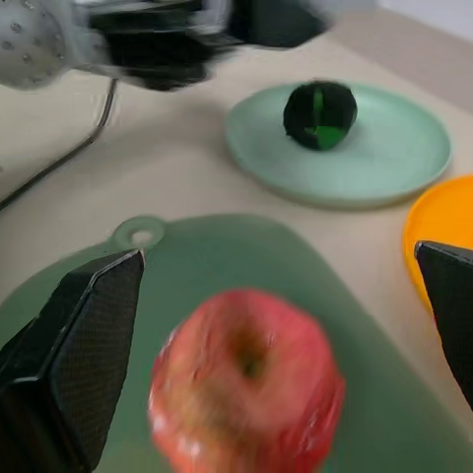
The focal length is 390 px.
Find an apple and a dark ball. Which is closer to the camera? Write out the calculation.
Apple: pixel (246, 389), depth ≈ 13.9 cm
Dark ball: pixel (321, 107), depth ≈ 32.0 cm
Depths: 13.9 < 32.0
Answer: apple
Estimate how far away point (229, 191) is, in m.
0.314
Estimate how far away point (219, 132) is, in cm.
37.7
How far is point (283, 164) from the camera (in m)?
0.336
